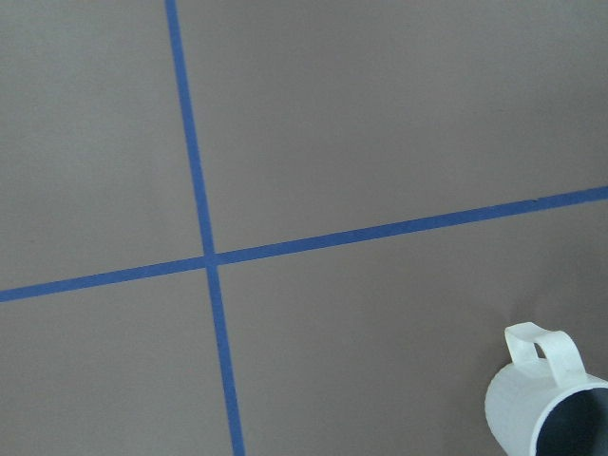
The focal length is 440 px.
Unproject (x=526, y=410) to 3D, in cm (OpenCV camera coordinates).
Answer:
(13.8, 11.2, 27.3)

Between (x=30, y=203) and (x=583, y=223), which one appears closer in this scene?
(x=583, y=223)

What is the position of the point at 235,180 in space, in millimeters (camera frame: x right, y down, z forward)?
(-59, -43, 375)

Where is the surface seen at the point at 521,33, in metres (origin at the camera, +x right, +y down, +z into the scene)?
(0.177, -0.161, 0.359)

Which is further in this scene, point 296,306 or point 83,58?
point 83,58

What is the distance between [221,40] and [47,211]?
215mm

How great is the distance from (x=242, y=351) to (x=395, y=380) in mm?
124

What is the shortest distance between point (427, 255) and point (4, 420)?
38.5 centimetres

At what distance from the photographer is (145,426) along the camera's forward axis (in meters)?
0.36

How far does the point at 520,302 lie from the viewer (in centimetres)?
34.1

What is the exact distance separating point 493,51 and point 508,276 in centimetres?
18.3

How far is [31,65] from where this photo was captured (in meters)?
0.41

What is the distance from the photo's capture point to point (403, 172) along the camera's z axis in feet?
1.18

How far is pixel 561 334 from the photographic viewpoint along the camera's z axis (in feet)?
0.89

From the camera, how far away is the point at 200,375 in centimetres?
36.3

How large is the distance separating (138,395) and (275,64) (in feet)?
0.99

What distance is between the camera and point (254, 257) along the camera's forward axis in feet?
1.20

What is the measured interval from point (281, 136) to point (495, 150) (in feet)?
0.57

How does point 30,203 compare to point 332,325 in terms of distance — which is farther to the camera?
point 30,203

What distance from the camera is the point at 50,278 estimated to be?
0.38 m

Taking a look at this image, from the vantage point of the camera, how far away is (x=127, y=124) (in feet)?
1.28
